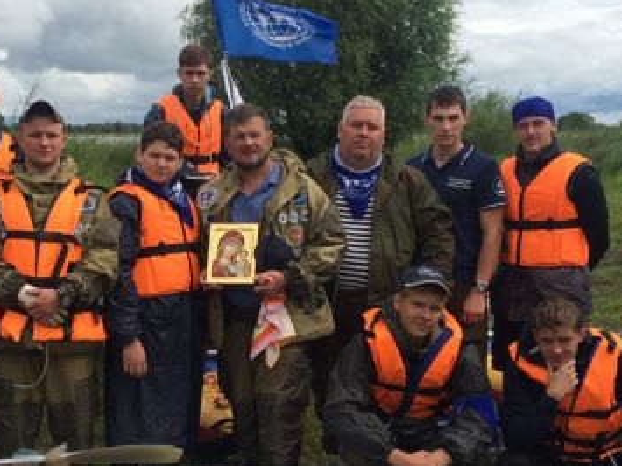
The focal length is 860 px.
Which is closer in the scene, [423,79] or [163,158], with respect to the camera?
[163,158]

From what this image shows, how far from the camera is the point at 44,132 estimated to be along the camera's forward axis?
12.3 feet

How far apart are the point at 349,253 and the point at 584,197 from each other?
4.05 ft

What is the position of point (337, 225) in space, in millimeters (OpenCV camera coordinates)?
(115, -34, 4052)

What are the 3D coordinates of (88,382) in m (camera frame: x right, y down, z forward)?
(-1.04, 0.70, 3.89)

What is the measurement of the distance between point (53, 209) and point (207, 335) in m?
1.00

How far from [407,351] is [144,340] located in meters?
1.19

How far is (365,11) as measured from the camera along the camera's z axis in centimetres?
2237

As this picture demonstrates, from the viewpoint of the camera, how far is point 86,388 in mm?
3880

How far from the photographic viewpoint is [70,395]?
151 inches

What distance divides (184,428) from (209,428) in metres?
0.82

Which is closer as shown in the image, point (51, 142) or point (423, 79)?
point (51, 142)

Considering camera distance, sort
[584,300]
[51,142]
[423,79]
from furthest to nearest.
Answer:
1. [423,79]
2. [584,300]
3. [51,142]

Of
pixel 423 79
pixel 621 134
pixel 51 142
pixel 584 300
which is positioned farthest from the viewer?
pixel 621 134

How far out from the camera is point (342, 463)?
431cm

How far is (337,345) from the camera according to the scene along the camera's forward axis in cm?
456

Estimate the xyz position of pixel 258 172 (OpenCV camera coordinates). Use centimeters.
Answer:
(-25, -28, 403)

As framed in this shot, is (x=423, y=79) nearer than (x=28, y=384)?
No

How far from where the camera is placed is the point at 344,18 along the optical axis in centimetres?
2230

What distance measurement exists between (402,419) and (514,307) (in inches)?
44.3

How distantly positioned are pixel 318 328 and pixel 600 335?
1248 millimetres

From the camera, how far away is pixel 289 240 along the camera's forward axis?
156 inches

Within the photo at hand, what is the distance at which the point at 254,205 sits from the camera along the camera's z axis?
4005 mm
